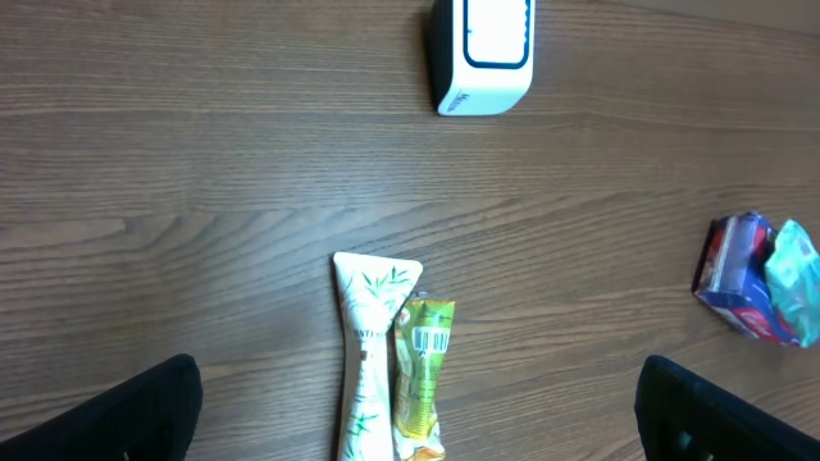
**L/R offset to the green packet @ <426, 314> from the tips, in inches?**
0.4in right.

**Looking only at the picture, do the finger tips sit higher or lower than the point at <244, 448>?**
Higher.

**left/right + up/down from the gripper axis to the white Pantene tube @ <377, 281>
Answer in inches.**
1.2in left and 4.8in down.

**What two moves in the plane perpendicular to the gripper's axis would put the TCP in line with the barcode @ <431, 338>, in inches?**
0.6in right and 5.9in down.

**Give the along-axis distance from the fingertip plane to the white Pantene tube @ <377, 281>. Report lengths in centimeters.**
22.9cm.

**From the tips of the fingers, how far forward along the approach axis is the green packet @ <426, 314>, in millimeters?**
201mm.

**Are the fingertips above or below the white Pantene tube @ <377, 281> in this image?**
Below.

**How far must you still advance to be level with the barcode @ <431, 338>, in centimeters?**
18.9cm.

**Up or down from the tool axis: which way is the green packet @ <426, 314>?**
Down.

